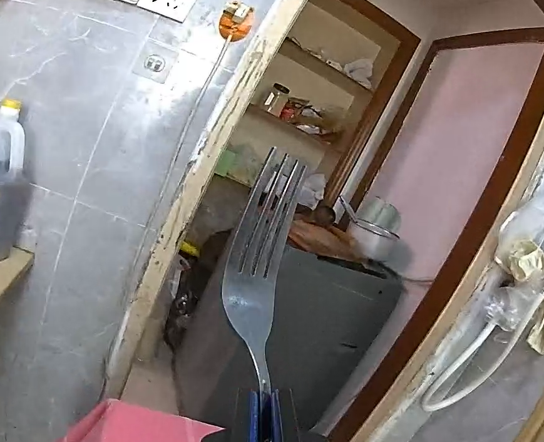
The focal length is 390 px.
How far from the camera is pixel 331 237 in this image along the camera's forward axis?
1.356 meters

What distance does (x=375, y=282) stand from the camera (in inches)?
49.15

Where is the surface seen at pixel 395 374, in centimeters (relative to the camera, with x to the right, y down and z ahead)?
(34.4, 40.7, 95.5)

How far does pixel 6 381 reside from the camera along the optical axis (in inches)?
24.86

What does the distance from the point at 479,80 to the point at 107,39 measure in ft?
4.706

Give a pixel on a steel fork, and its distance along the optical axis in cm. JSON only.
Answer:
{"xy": [262, 241], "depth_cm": 13.8}

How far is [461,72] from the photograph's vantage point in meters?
1.529

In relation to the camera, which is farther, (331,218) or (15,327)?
(331,218)

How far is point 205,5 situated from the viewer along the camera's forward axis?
0.565 meters

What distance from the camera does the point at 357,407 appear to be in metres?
1.018

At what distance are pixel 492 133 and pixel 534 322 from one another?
773mm

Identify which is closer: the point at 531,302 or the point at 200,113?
the point at 200,113

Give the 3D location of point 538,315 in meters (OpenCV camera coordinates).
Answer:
(0.606, 0.178, 0.703)

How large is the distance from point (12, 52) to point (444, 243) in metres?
1.319

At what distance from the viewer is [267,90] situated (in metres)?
1.946

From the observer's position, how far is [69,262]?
618mm

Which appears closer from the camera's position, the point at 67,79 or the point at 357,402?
the point at 67,79

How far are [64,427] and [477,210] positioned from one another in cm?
117.6
